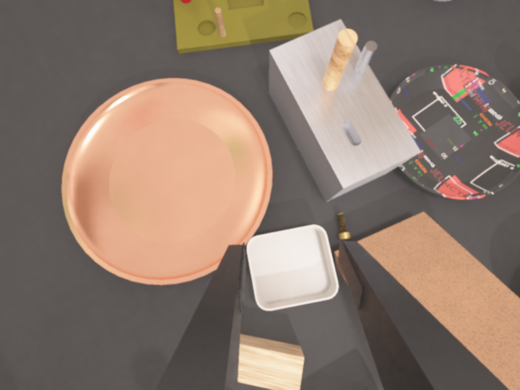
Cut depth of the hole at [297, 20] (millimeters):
3
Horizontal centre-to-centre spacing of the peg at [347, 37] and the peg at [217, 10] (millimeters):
158
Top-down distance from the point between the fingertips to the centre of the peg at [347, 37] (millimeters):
159
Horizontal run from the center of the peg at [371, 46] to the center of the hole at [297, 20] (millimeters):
125
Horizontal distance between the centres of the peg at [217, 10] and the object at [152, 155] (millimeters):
190
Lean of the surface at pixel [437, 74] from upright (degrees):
47
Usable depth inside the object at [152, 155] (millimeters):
18
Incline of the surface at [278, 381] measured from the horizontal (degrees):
0
